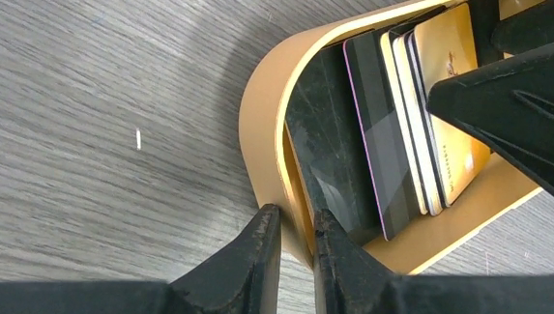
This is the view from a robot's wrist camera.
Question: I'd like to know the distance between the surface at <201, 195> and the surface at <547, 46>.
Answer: around 132 millimetres

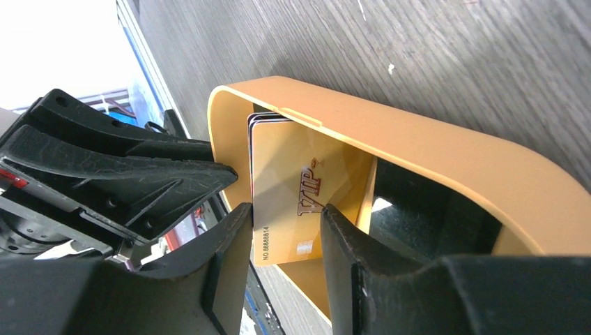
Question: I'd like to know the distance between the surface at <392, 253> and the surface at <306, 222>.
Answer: around 70 millimetres

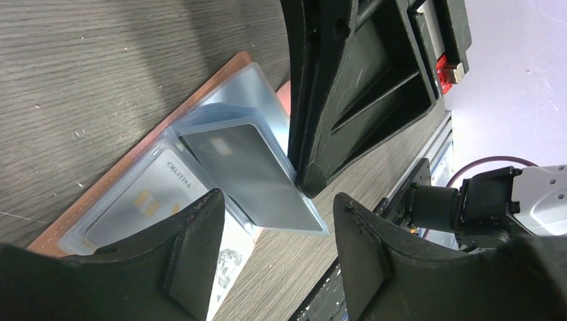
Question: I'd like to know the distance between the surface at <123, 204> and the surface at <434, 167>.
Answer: around 547 millimetres

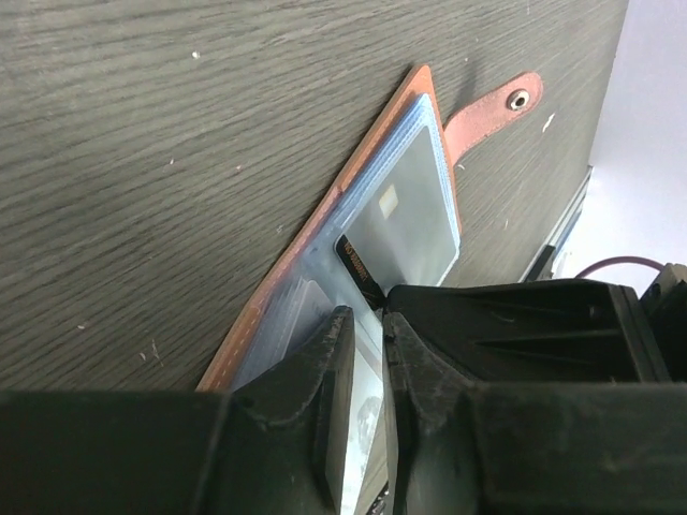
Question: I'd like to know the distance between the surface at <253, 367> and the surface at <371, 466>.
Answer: around 153 millimetres

